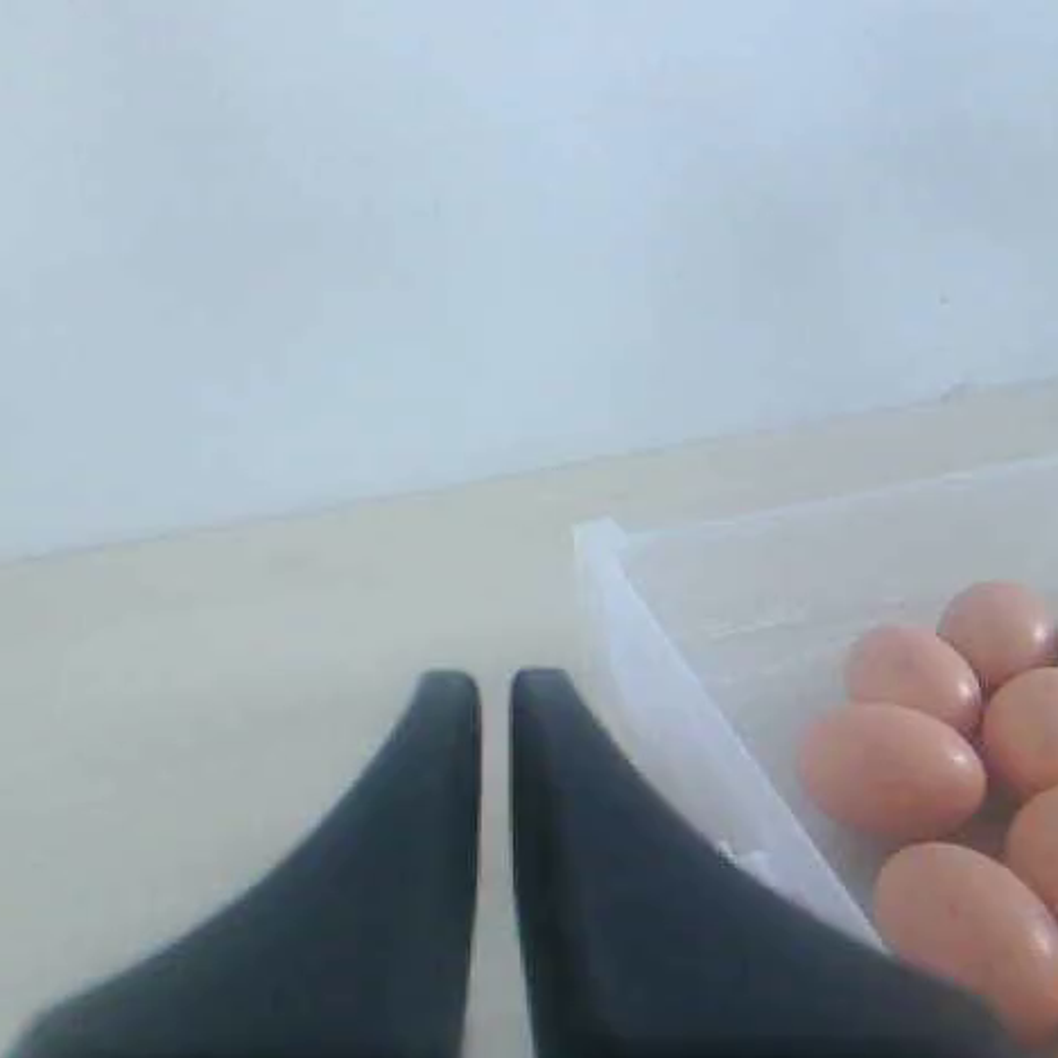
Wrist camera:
> how far is it the pale table at x=120, y=747 to the brown egg at x=894, y=772
A rough figure will do. Use a full sentence.
The vector from the pale table at x=120, y=747 to the brown egg at x=894, y=772 has a length of 12 inches.
> How far from the camera would you say the pale table at x=120, y=747 is? A rough figure will do. Use a full sentence.
The depth of the pale table at x=120, y=747 is 18 inches.
> Determine whether the brown egg at x=894, y=772 is narrower than 3.8 inches.
yep
